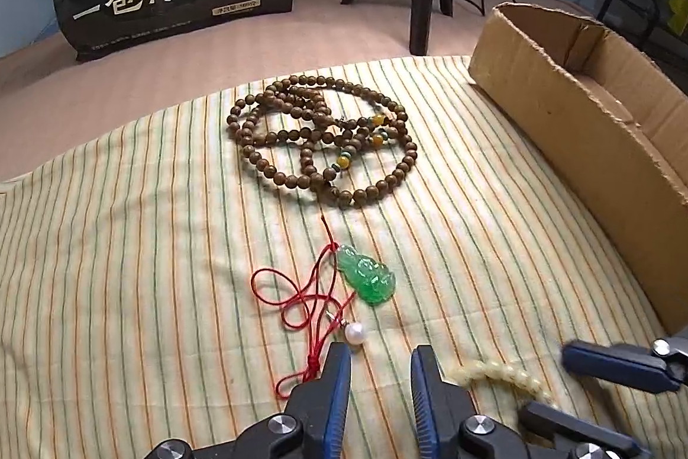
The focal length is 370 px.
From end to end, how long is the red-corded green pendant in mm? A rough figure will do. Leave out the unit.
Answer:
31
For a two-finger grasp, how wide is the red-corded green pendant in mm? A rough figure will do. Leave out the unit.
Answer:
16
What's the camera depth reading for the red-corded green pendant in mm? A rough figure will do. Leave out the unit.
Answer:
156
